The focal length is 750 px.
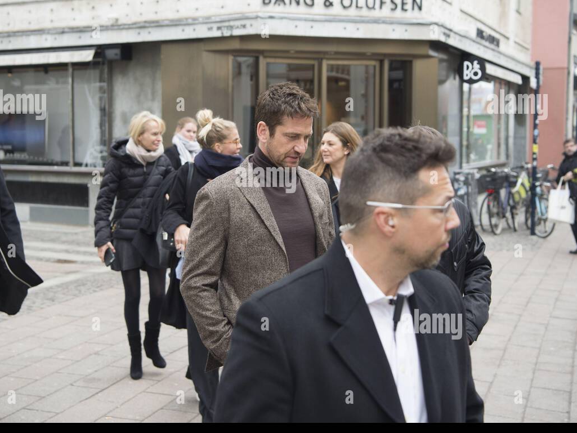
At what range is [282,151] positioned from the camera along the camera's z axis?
10.7 ft

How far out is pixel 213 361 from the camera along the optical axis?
338cm

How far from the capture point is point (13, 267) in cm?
483

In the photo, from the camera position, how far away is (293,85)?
3.38 m

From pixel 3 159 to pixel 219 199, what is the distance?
13.5m

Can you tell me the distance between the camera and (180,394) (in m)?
5.19

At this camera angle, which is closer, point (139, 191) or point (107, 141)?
point (139, 191)

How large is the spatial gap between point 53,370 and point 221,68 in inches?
306

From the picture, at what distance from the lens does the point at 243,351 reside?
175 centimetres

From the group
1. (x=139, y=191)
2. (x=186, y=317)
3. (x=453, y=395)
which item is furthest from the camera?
(x=139, y=191)

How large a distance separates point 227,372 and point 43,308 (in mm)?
6638

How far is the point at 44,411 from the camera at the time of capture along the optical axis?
4.90 meters

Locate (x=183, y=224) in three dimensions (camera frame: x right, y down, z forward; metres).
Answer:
(-0.63, 0.05, 4.51)

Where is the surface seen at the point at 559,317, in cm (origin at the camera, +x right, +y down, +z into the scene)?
(282, 106, 794)

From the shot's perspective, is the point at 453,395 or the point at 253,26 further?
the point at 253,26

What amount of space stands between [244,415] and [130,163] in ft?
14.2

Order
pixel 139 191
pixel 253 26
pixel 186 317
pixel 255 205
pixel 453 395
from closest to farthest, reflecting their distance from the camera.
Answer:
pixel 453 395, pixel 255 205, pixel 186 317, pixel 139 191, pixel 253 26

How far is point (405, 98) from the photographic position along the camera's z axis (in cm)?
1383

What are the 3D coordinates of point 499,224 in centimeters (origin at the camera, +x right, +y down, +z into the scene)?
(400, 16, 1439)

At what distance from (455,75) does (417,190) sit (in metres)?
14.2

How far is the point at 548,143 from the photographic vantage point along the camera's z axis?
25.1m

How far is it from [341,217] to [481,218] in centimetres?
1299

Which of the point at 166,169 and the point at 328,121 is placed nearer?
the point at 166,169
